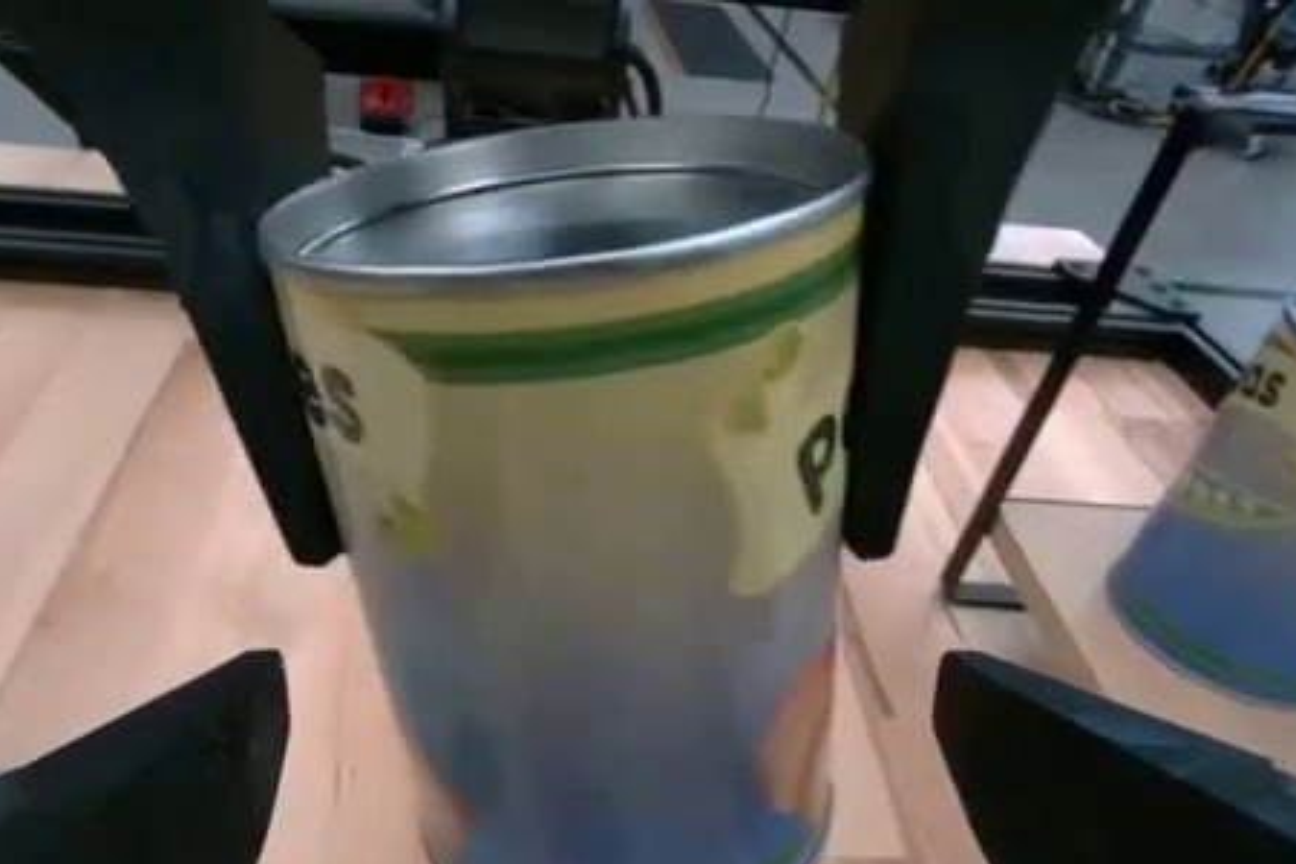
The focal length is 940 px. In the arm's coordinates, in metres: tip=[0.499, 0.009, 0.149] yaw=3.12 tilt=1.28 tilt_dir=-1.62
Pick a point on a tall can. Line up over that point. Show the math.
Tall can: pixel (588, 519)
Where the gripper would land: (627, 681)
Offset right in the picture ~ -0.008 m
Offset up in the picture ~ -0.004 m
Picture right, in the arm's axes = (cos(yaw), sin(yaw)) = (cos(3.12), sin(3.12)) = (-1.000, 0.022)
Picture up, in the arm's axes = (-sin(yaw), cos(yaw)) = (-0.022, -1.000)
Move = offset right * picture right + offset up * picture up = -0.008 * (-1.000, 0.022) + (-0.004) * (-0.022, -1.000) = (0.008, 0.004) m
Target = tip + move = (0.499, 0.009) + (0.008, 0.004) = (0.507, 0.013) m
Distance to move = sqrt(0.008**2 + 0.004**2) = 0.009 m
Already lined up (within 0.02 m)? 0.009 < 0.02, so yes
